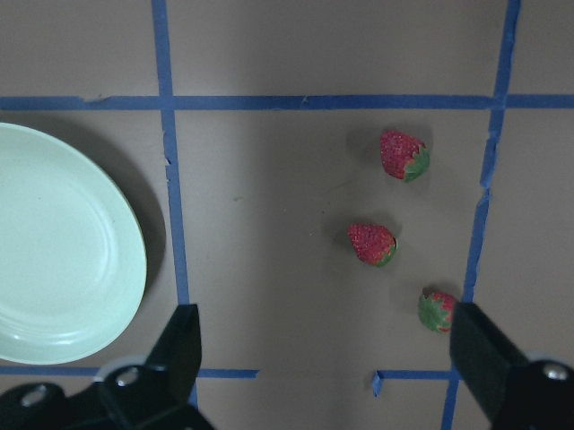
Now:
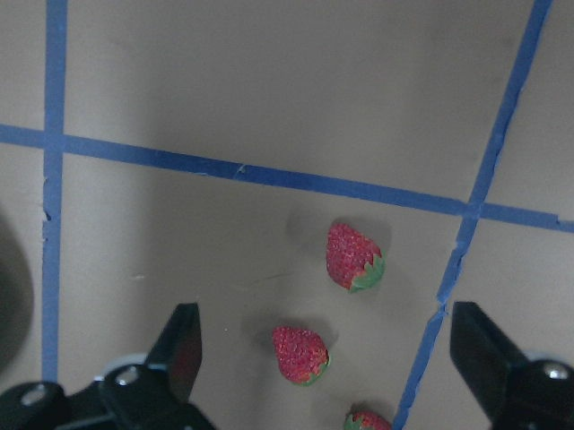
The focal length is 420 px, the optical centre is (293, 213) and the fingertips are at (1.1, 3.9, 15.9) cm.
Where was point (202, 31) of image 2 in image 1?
out of view
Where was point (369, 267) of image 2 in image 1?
[416, 155]
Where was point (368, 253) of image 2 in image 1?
[414, 145]
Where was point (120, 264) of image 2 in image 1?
[224, 192]
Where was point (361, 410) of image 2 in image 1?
[432, 292]
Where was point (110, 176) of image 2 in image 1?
[209, 122]
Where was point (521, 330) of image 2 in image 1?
[564, 204]
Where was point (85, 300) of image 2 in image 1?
[202, 224]
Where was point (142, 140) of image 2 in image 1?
[228, 90]
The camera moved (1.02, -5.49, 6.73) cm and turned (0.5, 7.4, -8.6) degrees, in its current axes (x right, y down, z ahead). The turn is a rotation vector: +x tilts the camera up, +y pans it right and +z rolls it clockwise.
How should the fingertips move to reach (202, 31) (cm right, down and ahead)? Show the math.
Match in image 1: out of view, so can't triangulate
Estimated depth ≈ 20.8 cm
Right of the camera = (x - centre x) · depth / focal length = (202 - 293) · 20.8 / 420 = -4.5 cm
Down from the camera = (y - centre y) · depth / focal length = (31 - 213) · 20.8 / 420 = -9.0 cm
From the fingertips = (right, down, depth) - fingertips = (-4.5, -9.0, 20.8) - (1.1, 3.9, 15.9) = (-5.6, -12.9, 4.9) cm
Between the fingers? no
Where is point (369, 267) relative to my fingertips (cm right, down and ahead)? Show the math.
Match in image 1: (416, 155)
Lens distortion: small
With the camera's turn undone = (416, 155) rotated by (-0.5, -7.4, 8.6) degrees = (366, 175)
Parallax in y = 175 - 267 = -92 px
Pixels from centre = 175 - 213 = -38 px
Depth = (focal length · move down - pixels from centre · move ahead) / parallax = (420 · (-5.49) - (-38) · 6.73) / (-92) = (-2305.8 - (-255.74)) / (-92) = -2050.06 / (-92) = 22.3 cm
Right of the camera = (x - centre x) · depth / focal length = (369 - 293) · 22.3 / 420 = 4.0 cm
Down from the camera = (y - centre y) · depth / focal length = (267 - 213) · 22.3 / 420 = 2.9 cm
From the fingertips = (right, down, depth) - fingertips = (4.0, 2.9, 22.3) - (1.1, 3.9, 15.9) = (2.9, -1.0, 6.4) cm
Between the fingers? no
